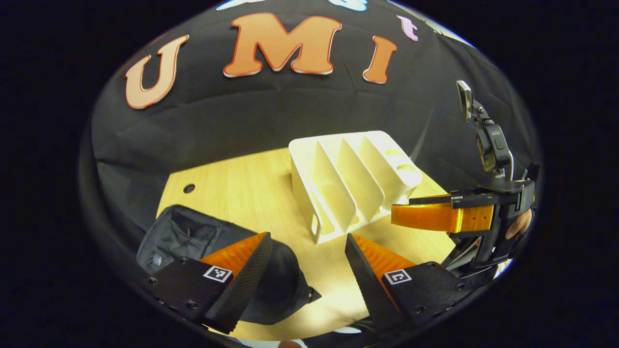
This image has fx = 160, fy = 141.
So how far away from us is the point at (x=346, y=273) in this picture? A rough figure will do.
0.32 metres.
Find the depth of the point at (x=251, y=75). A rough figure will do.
0.37 metres.
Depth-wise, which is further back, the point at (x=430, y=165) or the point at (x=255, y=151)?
The point at (x=430, y=165).
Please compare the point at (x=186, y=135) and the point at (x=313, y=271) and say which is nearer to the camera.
The point at (x=313, y=271).
